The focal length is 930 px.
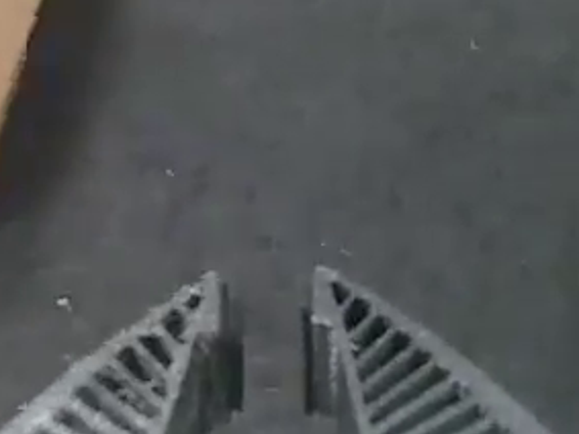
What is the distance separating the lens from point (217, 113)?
24.6 centimetres

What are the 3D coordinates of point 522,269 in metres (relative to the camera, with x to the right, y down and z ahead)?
(0.051, 0.011, 0.203)

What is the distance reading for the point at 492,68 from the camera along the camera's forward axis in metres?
0.233

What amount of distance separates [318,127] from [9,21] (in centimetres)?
9.5

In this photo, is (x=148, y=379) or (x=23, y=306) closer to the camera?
(x=148, y=379)

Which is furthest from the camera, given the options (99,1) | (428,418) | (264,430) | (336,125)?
(99,1)

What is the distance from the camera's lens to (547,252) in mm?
203

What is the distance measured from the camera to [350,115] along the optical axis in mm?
235

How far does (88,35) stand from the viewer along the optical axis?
273 mm

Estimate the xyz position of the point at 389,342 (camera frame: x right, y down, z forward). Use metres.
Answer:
(0.012, 0.016, 0.116)

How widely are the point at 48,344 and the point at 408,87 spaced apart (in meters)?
0.109

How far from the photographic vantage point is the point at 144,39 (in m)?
0.267

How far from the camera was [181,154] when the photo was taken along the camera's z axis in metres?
0.242

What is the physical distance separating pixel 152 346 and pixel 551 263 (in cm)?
11.1

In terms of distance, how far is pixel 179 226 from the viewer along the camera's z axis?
0.230 m

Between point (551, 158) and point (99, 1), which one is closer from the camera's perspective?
point (551, 158)

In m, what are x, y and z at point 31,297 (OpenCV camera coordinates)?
(-0.063, 0.020, 0.230)

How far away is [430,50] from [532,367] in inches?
3.55

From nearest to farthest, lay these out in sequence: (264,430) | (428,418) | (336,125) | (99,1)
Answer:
(428,418) → (264,430) → (336,125) → (99,1)

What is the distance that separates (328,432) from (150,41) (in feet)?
0.420

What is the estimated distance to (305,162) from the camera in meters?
0.231

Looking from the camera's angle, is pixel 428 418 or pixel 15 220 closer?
pixel 428 418

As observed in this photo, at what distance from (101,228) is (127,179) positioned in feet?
0.050
